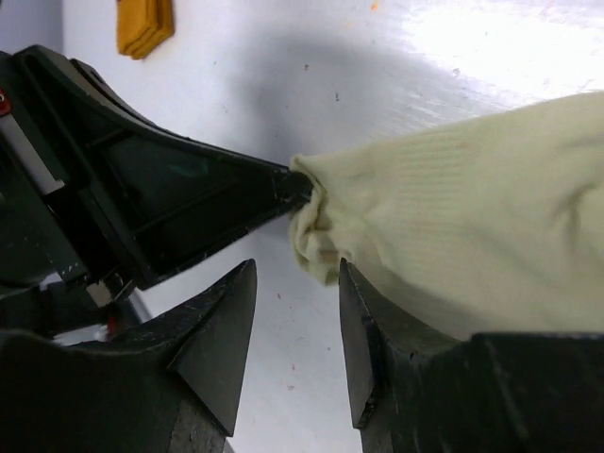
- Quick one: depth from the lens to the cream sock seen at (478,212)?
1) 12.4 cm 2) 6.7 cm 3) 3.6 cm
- 1
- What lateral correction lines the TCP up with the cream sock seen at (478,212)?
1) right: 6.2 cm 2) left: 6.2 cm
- 1
